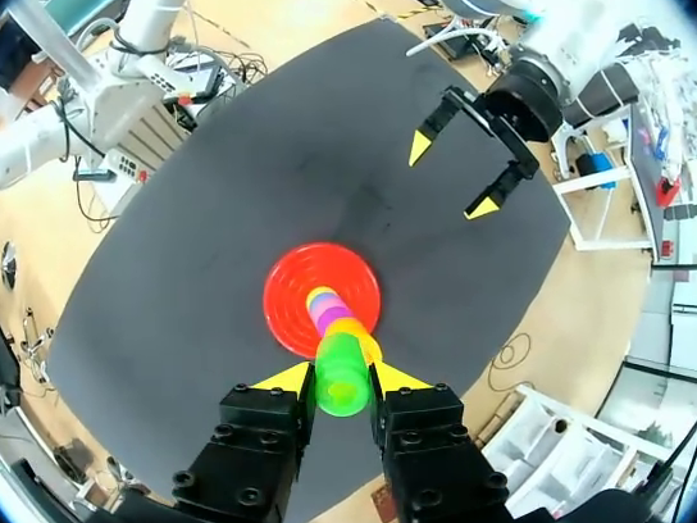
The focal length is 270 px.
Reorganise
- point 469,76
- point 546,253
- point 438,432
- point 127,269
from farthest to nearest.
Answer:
point 469,76 → point 546,253 → point 127,269 → point 438,432

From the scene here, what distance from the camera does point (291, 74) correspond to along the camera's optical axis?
385mm

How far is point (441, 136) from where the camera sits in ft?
1.385

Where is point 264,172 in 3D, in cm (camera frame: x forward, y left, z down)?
(38.3, 12.7, -13.5)

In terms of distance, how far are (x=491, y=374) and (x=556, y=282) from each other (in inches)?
26.90

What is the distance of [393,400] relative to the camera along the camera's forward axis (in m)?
0.081

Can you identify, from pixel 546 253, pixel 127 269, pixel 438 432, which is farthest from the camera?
pixel 546 253

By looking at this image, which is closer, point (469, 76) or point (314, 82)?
point (314, 82)

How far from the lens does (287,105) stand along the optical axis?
0.386 meters

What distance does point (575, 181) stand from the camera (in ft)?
3.649

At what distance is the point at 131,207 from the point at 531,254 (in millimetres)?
745

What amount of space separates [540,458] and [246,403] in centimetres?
161.4

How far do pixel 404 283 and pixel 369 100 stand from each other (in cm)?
31.4

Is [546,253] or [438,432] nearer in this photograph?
[438,432]

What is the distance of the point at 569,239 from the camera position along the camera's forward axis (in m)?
1.284

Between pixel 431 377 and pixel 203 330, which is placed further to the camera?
pixel 431 377

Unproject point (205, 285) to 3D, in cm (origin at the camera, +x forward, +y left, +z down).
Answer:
(37.1, 21.7, 3.5)

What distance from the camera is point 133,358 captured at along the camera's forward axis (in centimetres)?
34.8

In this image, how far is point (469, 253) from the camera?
0.430 meters

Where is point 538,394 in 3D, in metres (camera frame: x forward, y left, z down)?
(1.121, -1.080, 0.749)

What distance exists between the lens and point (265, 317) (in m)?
0.369

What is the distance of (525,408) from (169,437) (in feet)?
5.392

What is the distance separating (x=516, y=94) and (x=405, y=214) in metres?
0.266
